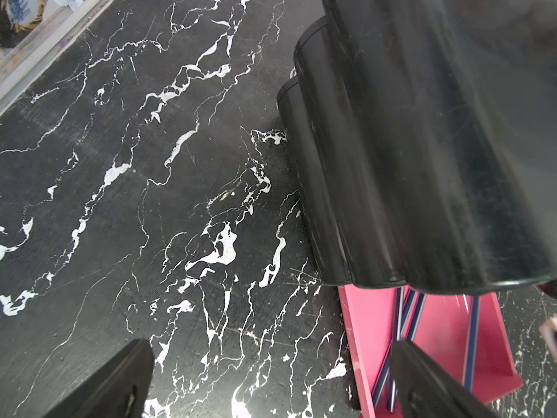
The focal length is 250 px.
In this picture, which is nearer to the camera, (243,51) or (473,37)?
(473,37)

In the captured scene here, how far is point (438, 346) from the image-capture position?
278 mm

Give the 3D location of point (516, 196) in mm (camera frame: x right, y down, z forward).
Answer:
(100, -5, 108)

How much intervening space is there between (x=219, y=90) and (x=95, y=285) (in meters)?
0.223

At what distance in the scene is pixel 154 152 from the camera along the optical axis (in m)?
0.255

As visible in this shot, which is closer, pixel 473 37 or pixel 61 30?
pixel 473 37

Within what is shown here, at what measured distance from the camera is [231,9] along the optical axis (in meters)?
0.322

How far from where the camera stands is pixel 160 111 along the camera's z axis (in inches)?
10.49

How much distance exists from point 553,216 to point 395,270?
0.236 feet

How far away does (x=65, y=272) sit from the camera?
8.32 inches

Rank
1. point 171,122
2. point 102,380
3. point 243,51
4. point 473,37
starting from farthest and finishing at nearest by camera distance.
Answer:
point 243,51
point 171,122
point 473,37
point 102,380

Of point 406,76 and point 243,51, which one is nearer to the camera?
point 406,76

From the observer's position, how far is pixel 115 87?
0.260 metres

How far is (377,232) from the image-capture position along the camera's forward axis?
16.4cm

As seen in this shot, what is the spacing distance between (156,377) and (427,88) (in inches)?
10.70

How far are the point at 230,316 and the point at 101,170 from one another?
17.8cm

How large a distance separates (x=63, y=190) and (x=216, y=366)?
0.202m

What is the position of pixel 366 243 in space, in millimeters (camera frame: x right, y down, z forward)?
(59, 22, 173)

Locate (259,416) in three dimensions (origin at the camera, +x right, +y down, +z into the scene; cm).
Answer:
(-1.8, 17.3, 22.4)

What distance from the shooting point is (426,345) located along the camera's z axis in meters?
0.275

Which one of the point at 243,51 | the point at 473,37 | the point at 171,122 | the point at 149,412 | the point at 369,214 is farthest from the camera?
the point at 243,51

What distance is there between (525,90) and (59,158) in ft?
1.114

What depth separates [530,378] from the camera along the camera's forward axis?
0.306 meters
